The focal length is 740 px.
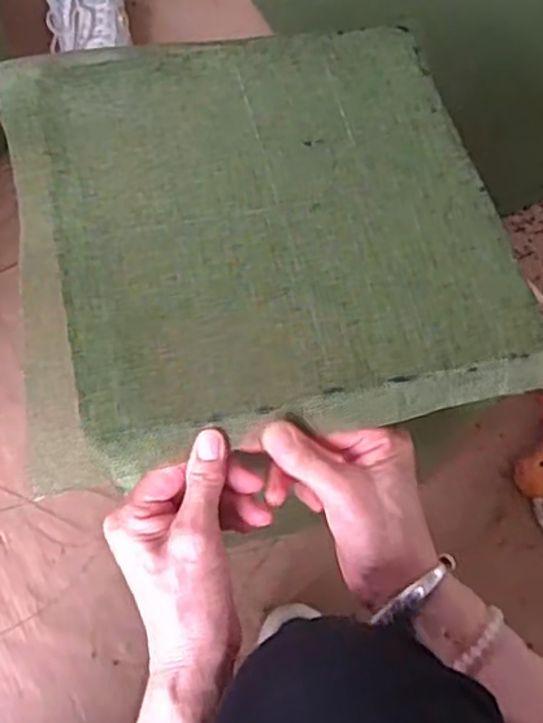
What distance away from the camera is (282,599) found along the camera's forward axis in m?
0.758

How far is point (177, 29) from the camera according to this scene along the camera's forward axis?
1.052 m

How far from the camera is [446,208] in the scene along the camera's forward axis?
46.2 cm

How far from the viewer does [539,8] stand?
1031 millimetres

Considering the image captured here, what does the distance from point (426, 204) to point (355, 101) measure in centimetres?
9.6

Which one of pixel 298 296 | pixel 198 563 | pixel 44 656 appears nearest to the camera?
pixel 198 563

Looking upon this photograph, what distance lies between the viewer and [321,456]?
1.313ft

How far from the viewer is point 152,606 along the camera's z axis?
1.265 feet

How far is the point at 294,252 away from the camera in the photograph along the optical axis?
444mm

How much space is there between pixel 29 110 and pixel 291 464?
0.287 meters

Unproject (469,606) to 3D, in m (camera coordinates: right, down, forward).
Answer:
(0.102, 0.125, 0.398)

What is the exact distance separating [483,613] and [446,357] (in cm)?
13.5

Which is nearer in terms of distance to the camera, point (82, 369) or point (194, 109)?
point (82, 369)

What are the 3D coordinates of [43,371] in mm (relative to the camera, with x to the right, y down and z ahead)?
(-123, 5, 399)

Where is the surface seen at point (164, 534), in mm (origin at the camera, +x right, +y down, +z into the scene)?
(-56, 89, 393)

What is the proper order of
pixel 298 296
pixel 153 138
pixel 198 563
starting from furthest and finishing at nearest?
1. pixel 153 138
2. pixel 298 296
3. pixel 198 563

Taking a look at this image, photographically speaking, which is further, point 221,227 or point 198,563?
point 221,227

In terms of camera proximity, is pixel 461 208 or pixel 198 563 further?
pixel 461 208

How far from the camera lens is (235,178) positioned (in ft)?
1.526

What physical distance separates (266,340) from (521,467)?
496 mm

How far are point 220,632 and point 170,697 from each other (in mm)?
36

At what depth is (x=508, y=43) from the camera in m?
1.042

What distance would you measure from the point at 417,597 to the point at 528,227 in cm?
69.0
